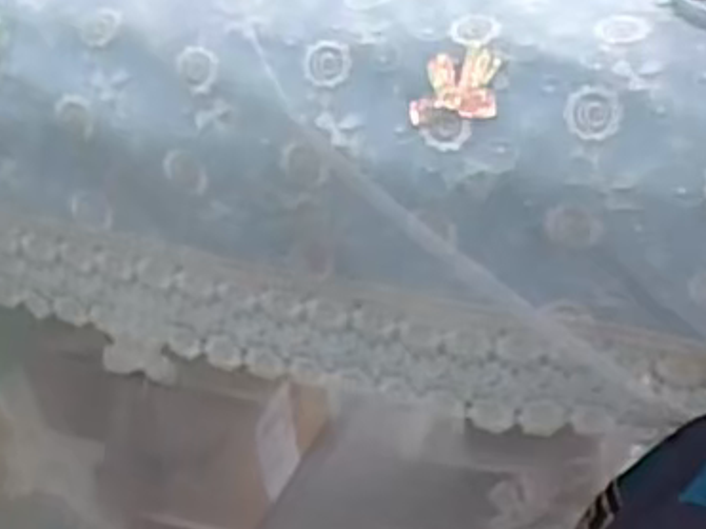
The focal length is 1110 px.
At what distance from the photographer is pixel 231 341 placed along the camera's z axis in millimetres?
606

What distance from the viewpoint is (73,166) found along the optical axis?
0.589 m

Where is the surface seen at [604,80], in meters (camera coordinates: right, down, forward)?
(0.108, -0.079, 0.476)

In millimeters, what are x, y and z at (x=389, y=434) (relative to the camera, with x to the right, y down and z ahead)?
(42, 196, 1280)

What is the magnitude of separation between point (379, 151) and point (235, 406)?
28.08 inches

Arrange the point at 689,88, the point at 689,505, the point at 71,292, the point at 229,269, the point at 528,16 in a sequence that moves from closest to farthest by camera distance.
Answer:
1. the point at 689,505
2. the point at 689,88
3. the point at 528,16
4. the point at 229,269
5. the point at 71,292

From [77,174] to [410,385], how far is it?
0.672 ft

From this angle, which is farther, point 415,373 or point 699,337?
point 415,373

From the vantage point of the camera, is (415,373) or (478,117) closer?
(478,117)

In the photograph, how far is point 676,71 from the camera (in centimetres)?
46.8

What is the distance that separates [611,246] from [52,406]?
0.745 metres

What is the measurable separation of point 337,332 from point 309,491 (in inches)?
29.11

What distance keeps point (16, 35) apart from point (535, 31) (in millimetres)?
274

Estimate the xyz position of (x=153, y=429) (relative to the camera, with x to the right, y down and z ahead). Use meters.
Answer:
(-0.205, 0.170, 1.162)

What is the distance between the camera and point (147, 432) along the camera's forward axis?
116.0cm

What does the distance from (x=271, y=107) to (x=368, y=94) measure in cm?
4.6

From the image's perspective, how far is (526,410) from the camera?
0.549 meters

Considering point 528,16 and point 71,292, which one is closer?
point 528,16

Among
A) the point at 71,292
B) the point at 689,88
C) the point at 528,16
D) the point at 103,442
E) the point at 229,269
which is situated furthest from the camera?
the point at 103,442

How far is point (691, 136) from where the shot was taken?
45.7cm

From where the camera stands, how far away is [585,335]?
0.516 meters

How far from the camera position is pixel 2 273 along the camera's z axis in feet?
2.151

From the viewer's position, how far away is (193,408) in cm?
116.6
